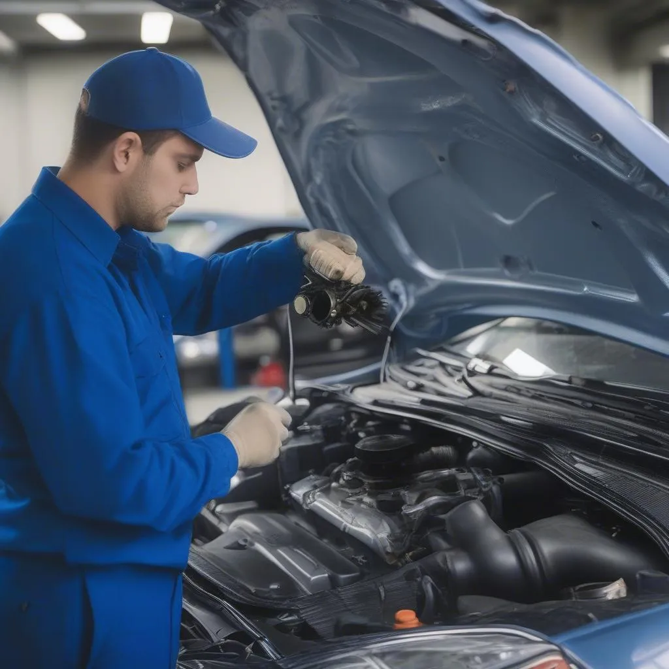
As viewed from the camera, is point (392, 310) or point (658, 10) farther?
point (658, 10)

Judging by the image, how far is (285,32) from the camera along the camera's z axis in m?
1.60

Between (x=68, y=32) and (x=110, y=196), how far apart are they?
23.2 ft

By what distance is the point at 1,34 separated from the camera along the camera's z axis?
292 inches

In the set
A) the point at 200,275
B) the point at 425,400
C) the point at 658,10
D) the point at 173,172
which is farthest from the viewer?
the point at 658,10

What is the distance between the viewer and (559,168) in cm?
144

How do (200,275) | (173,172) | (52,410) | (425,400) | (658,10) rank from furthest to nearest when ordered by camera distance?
1. (658,10)
2. (425,400)
3. (200,275)
4. (173,172)
5. (52,410)

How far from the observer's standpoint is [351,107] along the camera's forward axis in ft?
5.86

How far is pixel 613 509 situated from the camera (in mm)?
1324

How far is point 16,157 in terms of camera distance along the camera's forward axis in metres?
7.61

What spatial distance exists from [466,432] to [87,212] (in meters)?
1.01

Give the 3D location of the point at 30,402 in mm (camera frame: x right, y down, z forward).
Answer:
(-435, 97, 1045)

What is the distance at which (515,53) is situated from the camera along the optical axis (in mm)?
1227

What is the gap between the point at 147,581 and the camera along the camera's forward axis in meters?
1.21

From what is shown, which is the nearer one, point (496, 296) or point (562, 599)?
point (562, 599)

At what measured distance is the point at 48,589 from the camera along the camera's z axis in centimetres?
115

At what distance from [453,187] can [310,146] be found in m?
0.40

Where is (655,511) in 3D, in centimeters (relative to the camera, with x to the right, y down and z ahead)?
(56, 31, 128)

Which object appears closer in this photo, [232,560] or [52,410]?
[52,410]

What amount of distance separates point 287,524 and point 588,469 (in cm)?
88

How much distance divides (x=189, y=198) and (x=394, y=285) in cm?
534

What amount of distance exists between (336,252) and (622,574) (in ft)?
2.70

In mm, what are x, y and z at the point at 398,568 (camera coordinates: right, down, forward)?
(140, 513, 1606)
